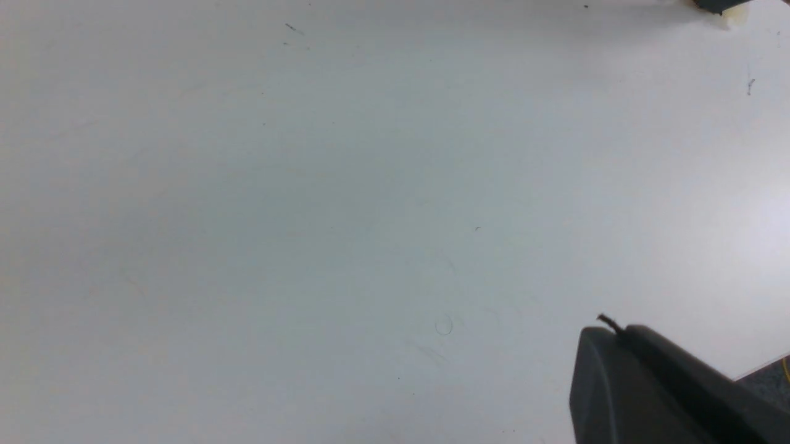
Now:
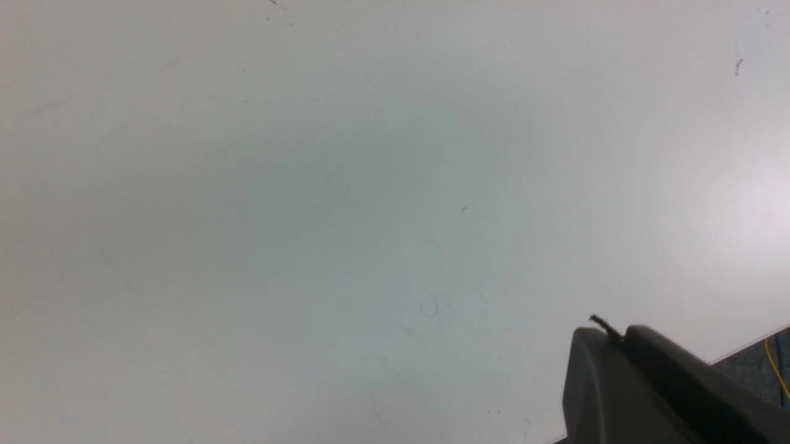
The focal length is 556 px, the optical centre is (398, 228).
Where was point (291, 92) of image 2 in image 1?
[308, 114]
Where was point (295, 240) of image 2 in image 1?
[311, 258]
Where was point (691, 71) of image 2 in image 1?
[702, 92]
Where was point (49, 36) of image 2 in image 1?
[77, 61]
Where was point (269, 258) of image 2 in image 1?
[286, 275]
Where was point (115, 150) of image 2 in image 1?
[138, 171]
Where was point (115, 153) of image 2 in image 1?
[138, 174]
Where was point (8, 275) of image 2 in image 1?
[35, 292]
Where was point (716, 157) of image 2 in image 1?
[728, 176]
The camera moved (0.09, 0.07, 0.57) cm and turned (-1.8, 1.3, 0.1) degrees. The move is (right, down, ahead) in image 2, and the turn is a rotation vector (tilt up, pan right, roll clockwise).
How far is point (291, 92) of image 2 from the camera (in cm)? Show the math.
In image 1: (308, 114)
Lens distortion: small
With the camera's turn undone = (308, 114) rotated by (1.8, -1.3, -0.1) degrees = (294, 95)
Shift in x = 294 - 291 = 3 px, too small to triangulate
Depth ≈ 34.2 cm
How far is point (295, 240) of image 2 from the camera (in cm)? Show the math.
In image 1: (311, 258)
Lens distortion: small
With the camera's turn undone = (311, 258) rotated by (1.8, -1.3, -0.1) degrees = (298, 241)
Shift in x = 298 - 295 = 3 px, too small to triangulate
Depth ≈ 31.6 cm
